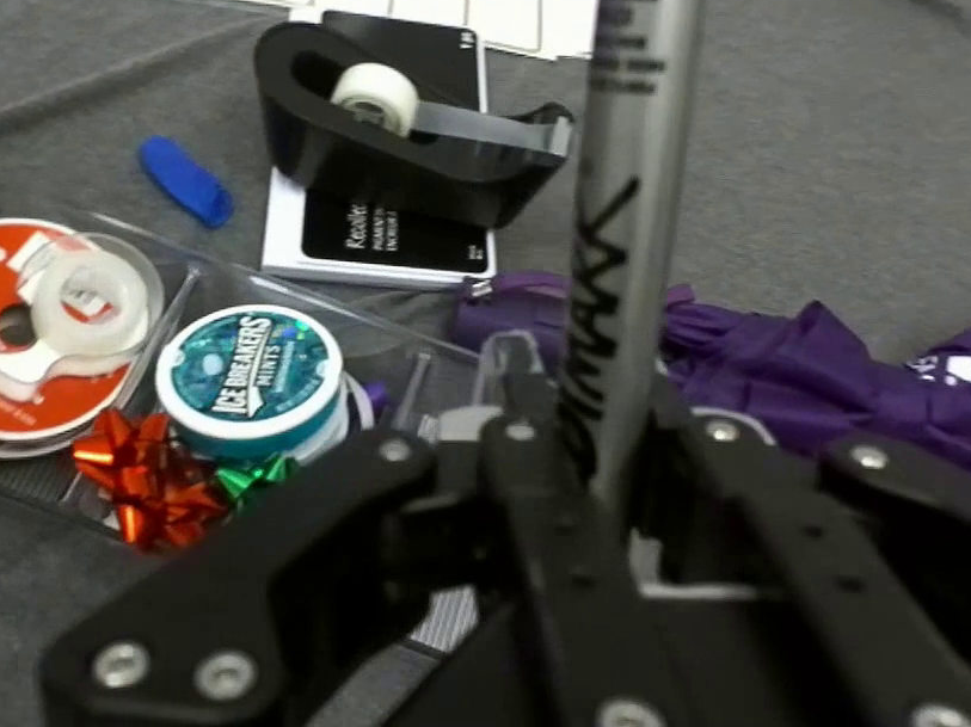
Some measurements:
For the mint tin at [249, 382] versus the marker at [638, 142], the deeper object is the mint tin.
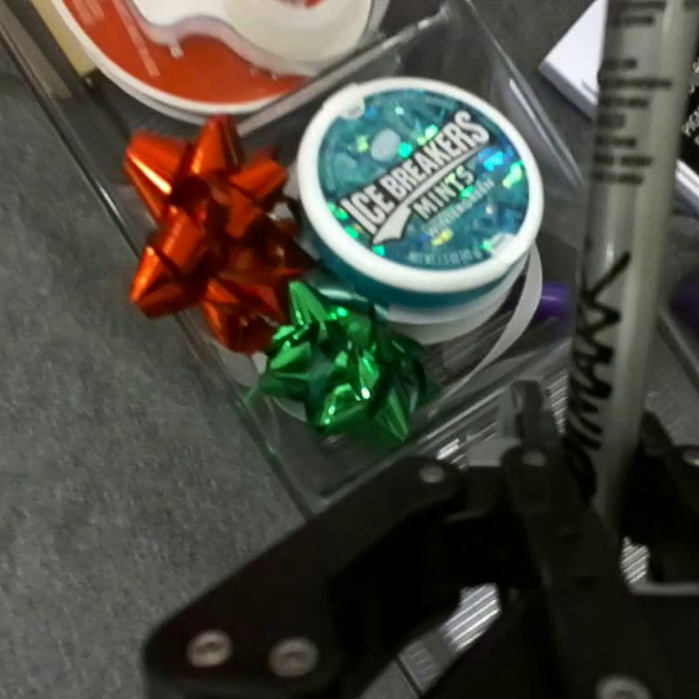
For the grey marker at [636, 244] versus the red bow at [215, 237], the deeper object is the red bow.
